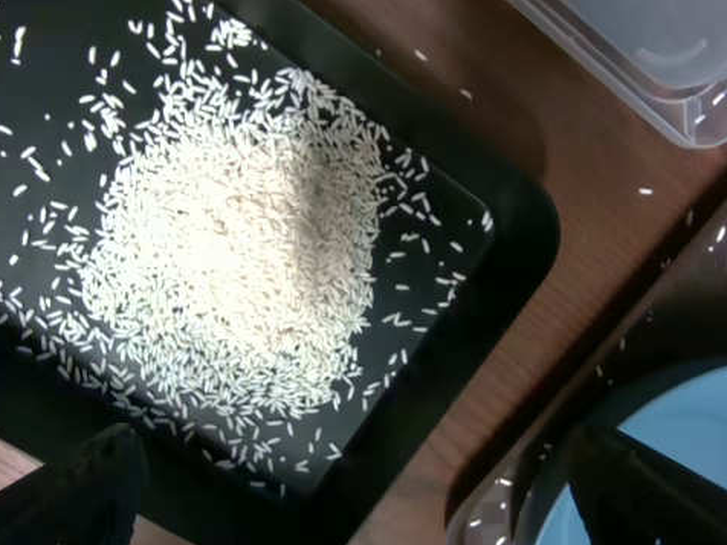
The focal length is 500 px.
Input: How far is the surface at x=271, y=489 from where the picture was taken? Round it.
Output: It's about 23 centimeters away.
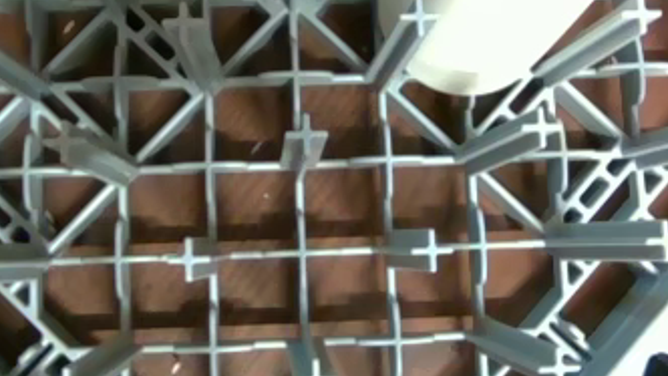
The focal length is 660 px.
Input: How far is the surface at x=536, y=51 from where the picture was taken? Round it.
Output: It's about 24 centimeters away.
